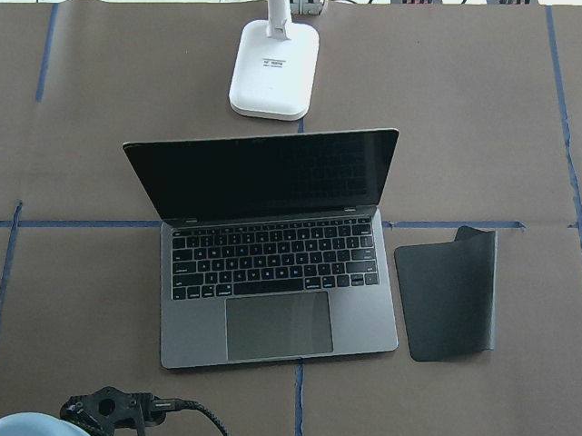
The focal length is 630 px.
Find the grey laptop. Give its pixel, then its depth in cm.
(296, 226), 88.9 cm
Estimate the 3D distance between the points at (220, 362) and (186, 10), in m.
0.596
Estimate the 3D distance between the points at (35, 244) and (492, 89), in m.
0.716
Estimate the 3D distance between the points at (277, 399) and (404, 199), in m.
0.339
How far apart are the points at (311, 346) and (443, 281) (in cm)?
20.2
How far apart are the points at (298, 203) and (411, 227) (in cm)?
16.4
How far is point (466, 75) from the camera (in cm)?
98.9
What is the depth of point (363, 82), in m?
0.984
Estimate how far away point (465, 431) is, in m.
0.795
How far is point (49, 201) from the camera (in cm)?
90.4
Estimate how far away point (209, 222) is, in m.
0.892
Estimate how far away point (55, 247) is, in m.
0.883
